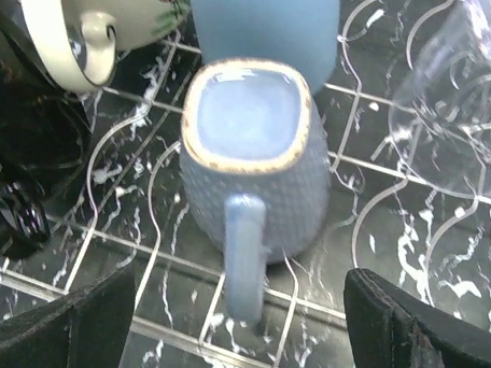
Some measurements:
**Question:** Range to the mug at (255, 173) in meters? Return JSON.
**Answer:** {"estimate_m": 0.14}

